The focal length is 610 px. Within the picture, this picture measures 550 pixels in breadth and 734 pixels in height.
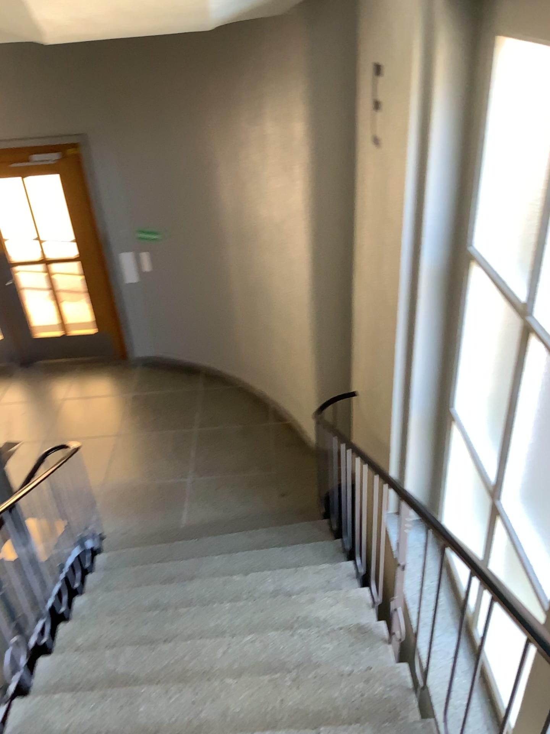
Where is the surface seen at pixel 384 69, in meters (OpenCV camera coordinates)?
(0.59, -1.54, 3.25)

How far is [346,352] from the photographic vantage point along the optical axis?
16.3 feet

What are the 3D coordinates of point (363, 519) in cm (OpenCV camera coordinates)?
(48, 85, 324)

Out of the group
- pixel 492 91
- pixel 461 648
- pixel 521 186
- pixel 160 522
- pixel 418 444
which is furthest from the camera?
pixel 160 522

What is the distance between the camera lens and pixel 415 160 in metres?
2.58

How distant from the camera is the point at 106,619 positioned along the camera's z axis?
10.5ft

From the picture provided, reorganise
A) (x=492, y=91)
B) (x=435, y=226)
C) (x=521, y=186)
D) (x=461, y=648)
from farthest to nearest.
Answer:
(x=461, y=648) > (x=435, y=226) > (x=521, y=186) > (x=492, y=91)

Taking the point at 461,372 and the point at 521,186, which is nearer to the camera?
the point at 521,186

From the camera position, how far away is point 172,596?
3.36m

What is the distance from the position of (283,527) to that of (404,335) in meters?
1.91

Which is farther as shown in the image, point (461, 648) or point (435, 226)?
point (461, 648)

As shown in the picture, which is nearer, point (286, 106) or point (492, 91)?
point (492, 91)

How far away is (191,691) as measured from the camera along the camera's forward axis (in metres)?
2.51

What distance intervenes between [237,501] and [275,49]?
3.34 meters

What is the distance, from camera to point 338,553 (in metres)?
3.73

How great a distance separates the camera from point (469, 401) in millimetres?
3107

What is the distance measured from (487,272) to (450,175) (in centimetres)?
47

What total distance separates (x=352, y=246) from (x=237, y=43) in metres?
1.69

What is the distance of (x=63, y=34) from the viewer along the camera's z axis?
291 cm

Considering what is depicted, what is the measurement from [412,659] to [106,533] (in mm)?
2731

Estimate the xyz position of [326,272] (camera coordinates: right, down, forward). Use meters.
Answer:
(0.39, -0.64, 4.52)

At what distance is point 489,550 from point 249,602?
1.28 meters

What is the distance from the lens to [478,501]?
2.79 meters
